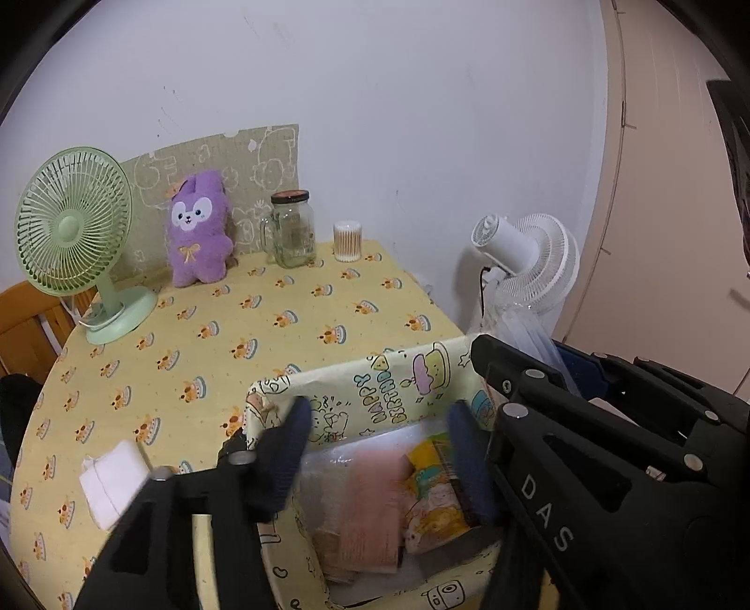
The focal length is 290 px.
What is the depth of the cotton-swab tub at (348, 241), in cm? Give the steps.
Real size ≈ 5.6 cm
Edge pixels: (333, 241), (362, 241)
Size in pixels = 362 - 333 = 29 px
Distance from the camera = focal length * real size / size in pixels = 290 * 5.6 / 29 = 56.0 cm
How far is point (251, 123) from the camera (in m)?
0.429
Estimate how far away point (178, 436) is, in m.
0.229
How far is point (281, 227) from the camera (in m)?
0.480
